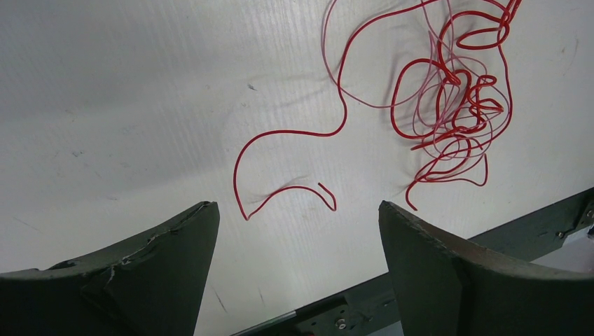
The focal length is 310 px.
I'd like the distance from the camera to the point at [368, 269]. (Unit: cm) A rough figure will do. Reply in plain English.
Answer:
Close to 37 centimetres.
Which has the larger distance to the camera, the point at [128, 247] or the point at [487, 112]? Reply in plain English.
Answer:
Farther: the point at [487, 112]
Seen from the camera, which is farther off, the point at [244, 293] or the point at [197, 208]? Reply in plain English.
Answer:
the point at [244, 293]
